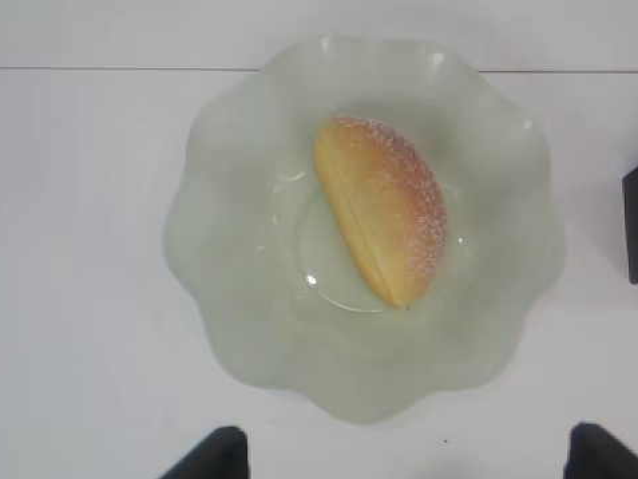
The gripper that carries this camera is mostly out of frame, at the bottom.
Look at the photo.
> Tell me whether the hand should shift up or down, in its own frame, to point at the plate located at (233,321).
Down
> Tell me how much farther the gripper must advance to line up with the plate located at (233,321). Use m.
0.234 metres
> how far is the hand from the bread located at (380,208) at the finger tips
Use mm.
251 millimetres
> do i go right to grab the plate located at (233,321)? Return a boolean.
False
